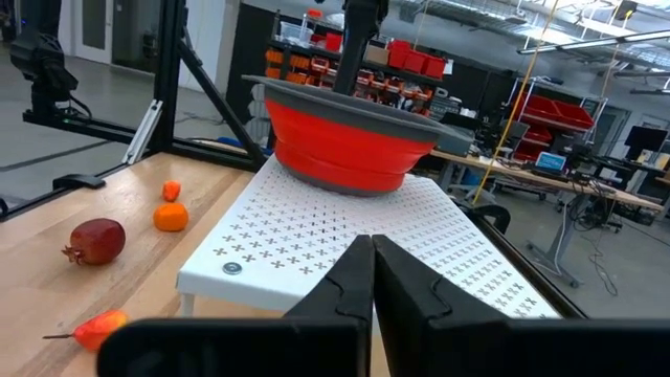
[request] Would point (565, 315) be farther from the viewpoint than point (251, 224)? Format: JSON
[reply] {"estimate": true}
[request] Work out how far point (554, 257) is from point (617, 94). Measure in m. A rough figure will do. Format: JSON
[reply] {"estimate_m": 3.2}
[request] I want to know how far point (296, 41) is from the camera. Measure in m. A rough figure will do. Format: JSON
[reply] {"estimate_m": 2.6}
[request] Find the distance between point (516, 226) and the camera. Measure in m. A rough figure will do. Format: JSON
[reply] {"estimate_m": 3.5}
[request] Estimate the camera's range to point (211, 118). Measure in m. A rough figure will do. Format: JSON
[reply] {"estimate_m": 3.8}
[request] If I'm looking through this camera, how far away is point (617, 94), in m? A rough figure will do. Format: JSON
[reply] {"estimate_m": 4.5}
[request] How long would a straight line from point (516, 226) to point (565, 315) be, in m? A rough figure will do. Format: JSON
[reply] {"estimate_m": 3.4}
